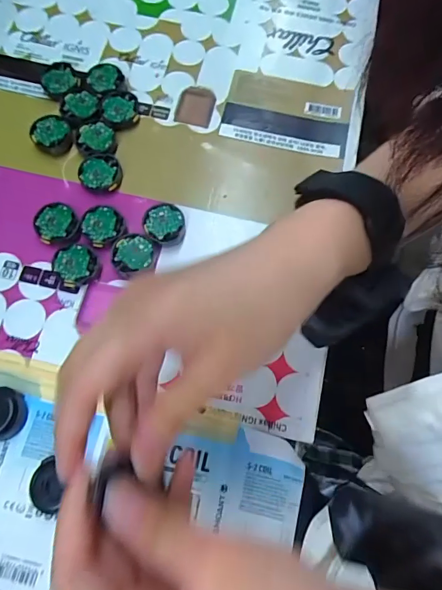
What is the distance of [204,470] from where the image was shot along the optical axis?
24.0 cm

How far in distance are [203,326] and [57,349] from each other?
15.8 cm

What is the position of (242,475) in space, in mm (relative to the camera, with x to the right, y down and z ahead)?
(13, 109, 241)

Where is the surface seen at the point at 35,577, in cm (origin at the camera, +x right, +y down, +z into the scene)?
(-10.5, 16.0, 22.6)

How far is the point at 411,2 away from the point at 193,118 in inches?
10.92

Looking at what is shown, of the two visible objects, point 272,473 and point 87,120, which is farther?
point 87,120

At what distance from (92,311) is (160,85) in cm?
19.8

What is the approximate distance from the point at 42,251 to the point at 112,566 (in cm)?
21.2

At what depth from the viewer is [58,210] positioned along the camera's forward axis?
28.3 centimetres

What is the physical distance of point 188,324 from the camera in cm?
14.4

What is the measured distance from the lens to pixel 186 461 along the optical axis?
175 mm

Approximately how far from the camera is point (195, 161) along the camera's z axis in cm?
31.1

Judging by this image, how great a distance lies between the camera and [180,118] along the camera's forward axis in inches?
12.73

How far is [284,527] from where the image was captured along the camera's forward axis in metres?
0.23

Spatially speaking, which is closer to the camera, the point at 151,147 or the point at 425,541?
the point at 425,541

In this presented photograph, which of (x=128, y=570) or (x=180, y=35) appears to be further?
(x=180, y=35)

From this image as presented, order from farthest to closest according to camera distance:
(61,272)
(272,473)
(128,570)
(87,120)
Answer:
(87,120) > (61,272) > (272,473) > (128,570)

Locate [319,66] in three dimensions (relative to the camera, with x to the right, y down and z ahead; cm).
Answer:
(8.4, -19.5, 34.0)

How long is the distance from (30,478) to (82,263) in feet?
0.45

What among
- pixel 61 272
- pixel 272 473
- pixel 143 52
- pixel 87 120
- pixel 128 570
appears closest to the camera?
pixel 128 570

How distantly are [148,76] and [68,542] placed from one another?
33.4cm

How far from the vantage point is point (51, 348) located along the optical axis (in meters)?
0.26

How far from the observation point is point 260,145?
315 mm
